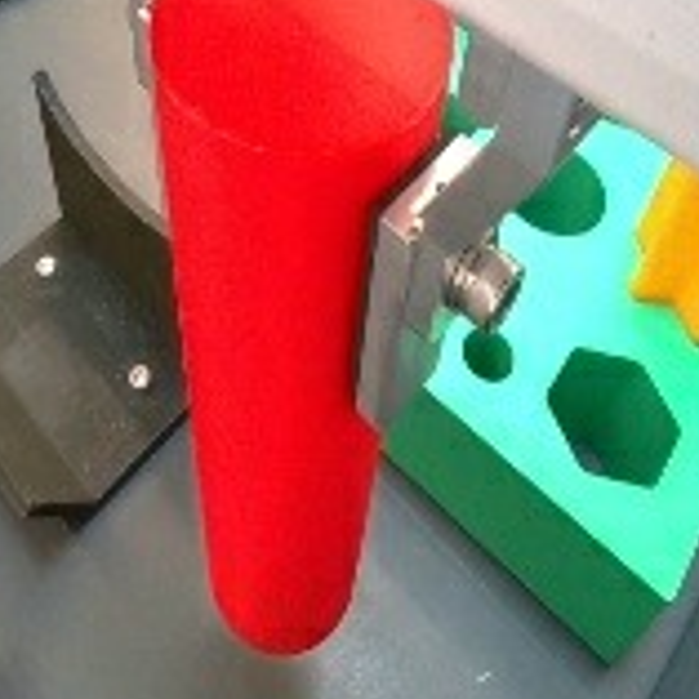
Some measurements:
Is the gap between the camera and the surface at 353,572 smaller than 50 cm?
yes

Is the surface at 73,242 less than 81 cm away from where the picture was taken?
yes

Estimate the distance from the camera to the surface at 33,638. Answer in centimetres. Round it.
26 cm

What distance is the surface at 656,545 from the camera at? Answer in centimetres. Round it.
27 cm

